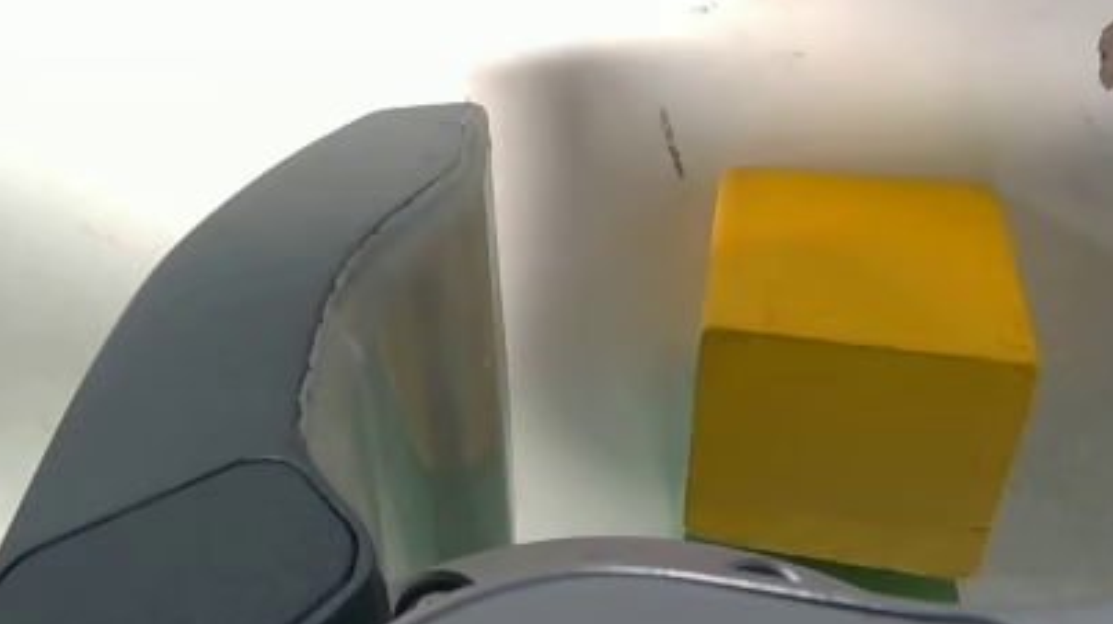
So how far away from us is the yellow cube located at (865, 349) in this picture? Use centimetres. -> About 12.5 cm
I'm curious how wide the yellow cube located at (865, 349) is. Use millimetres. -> About 37 mm
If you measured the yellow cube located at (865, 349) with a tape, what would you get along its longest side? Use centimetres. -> About 5.4 cm
